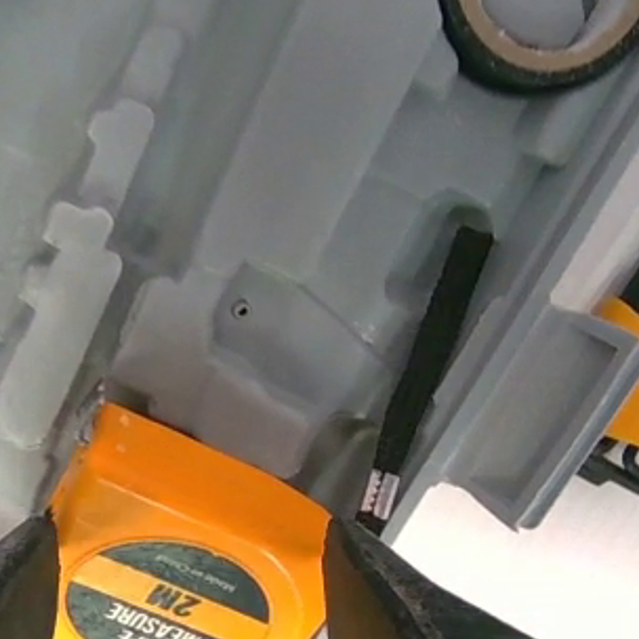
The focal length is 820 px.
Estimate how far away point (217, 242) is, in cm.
15.1
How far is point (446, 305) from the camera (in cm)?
16.5
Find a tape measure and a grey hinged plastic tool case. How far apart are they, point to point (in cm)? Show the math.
Tape measure: at (190, 581), depth ≈ 15.9 cm
Grey hinged plastic tool case: at (167, 167), depth ≈ 14.9 cm
Offset across the image ≈ 7.7 cm
Depth offset = 15.9 − 14.9 = 1.0 cm
Total distance = √(offset across the image² + depth offset²) = √(7.7² + 1.0²) = 7.8 cm
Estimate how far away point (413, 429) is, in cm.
16.7
